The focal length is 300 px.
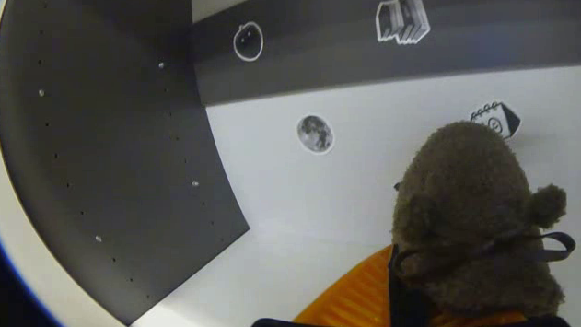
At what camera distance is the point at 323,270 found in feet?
1.00

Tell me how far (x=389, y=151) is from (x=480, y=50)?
124 mm

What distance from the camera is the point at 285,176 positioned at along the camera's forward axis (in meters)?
0.33

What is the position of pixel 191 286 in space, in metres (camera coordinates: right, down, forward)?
(-0.142, 0.172, 0.329)

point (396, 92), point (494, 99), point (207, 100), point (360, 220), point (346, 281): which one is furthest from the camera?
point (207, 100)

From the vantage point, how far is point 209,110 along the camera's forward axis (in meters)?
0.35

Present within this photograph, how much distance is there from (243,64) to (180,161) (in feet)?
0.48

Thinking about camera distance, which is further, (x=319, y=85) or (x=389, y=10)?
(x=319, y=85)

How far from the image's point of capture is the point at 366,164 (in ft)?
0.86

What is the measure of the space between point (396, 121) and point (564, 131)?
0.468 feet

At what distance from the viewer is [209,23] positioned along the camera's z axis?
11.97 inches

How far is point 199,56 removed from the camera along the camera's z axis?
33.1 cm

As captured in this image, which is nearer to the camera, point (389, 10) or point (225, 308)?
point (389, 10)

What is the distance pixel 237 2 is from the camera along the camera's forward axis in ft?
0.89

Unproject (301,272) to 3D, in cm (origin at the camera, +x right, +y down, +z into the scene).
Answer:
(0.3, 13.8, 31.4)

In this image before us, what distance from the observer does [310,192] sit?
1.042 ft

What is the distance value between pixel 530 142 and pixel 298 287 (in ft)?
0.90

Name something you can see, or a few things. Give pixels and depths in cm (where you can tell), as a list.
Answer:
- back wall (407, 17): 18.6 cm
- brown fuzzy slipper (471, 214)
- white shelf (249, 281): 31.9 cm
